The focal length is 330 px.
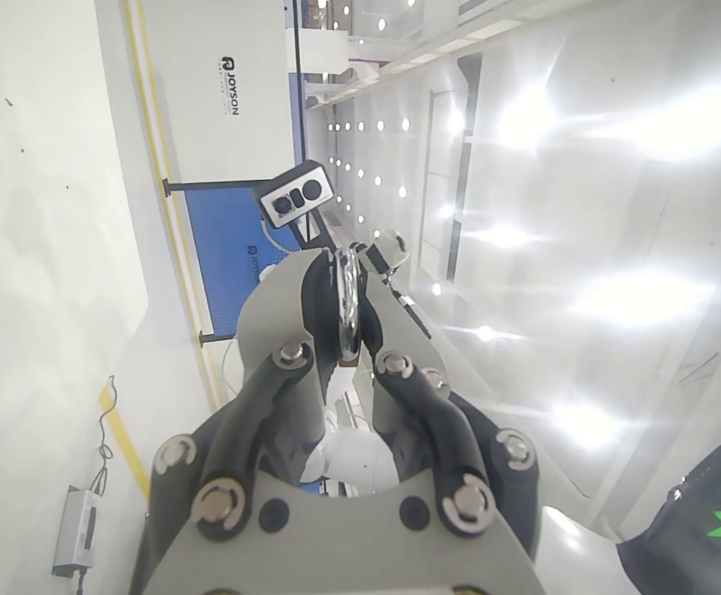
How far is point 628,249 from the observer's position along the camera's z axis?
3.458m

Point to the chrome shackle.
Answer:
(346, 298)

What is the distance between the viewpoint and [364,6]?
18.771 ft

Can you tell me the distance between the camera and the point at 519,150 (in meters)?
4.274

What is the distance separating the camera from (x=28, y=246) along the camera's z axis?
271 millimetres

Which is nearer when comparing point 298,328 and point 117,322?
point 298,328

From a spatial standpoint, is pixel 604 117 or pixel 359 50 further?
pixel 359 50

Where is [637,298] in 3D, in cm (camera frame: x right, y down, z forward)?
(298.1, 1.2, 347.8)

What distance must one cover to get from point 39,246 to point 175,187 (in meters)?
2.734

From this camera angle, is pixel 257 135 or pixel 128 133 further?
pixel 257 135

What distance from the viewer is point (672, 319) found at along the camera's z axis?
127.18 inches

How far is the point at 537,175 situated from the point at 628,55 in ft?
4.797

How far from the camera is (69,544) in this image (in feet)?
3.422

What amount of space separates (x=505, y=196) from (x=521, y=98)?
122.9cm

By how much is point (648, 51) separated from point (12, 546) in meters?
4.785

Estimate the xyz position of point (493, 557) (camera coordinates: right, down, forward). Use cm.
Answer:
(2.3, 4.5, 5.7)

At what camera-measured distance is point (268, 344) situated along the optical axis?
0.321 ft

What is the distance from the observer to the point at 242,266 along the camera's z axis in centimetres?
307.2
